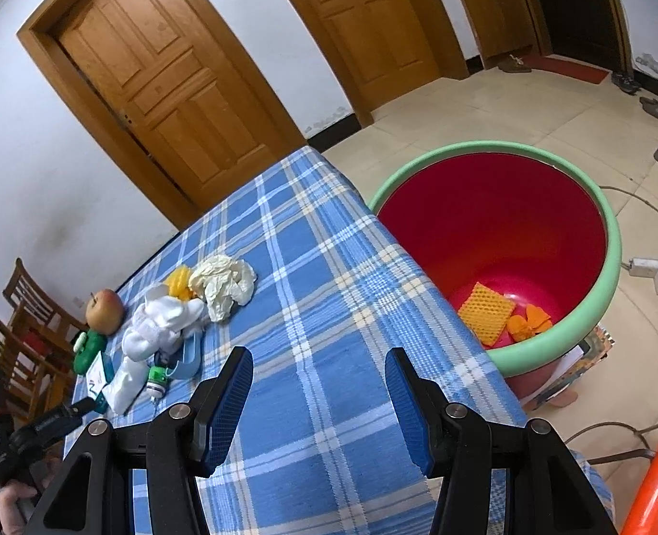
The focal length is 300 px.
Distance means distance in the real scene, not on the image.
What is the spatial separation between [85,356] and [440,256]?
55.8 centimetres

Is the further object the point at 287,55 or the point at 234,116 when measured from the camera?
the point at 234,116

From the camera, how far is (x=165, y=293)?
9.34 inches

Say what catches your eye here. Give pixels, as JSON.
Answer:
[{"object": "red bin", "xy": [614, 255]}]

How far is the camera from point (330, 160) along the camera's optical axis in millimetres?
1647

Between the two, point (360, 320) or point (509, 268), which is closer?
point (360, 320)

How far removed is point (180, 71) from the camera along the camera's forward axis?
1.35 meters

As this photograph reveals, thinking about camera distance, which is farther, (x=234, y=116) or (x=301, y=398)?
(x=234, y=116)

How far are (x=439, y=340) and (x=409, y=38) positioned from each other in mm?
2289

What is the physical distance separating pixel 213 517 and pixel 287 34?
1.84 metres

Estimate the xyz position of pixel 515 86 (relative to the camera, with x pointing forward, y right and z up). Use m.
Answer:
(1.337, 1.183, 1.151)

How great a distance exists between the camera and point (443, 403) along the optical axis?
80mm

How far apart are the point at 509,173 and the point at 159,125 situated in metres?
1.99

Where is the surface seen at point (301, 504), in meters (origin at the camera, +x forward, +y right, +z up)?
(0.124, -0.014, -0.129)

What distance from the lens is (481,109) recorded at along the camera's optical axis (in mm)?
1320

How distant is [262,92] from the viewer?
1.42 meters

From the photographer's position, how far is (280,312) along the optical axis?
0.23 m

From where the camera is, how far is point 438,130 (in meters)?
1.36
